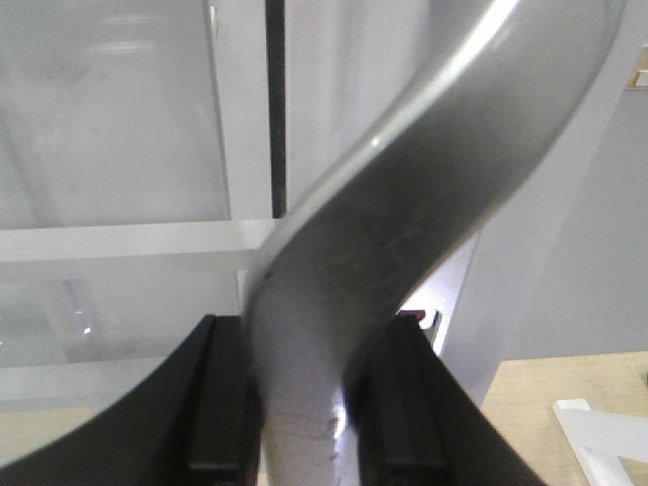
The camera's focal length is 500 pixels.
Which is the more faraway one, point (240, 341) or point (585, 325)? -> Point (585, 325)
Which is the more faraway one, point (621, 320) or point (450, 199)? -> Point (621, 320)
Which is the more faraway one, point (374, 470) or point (562, 419)? -> Point (562, 419)
please estimate depth for point (506, 118)
I need it in centimetres. Round it. -> ~6cm
Using depth, how far is point (450, 199) from point (621, 320)? I need it in centimetres. Round it. -> ~153cm
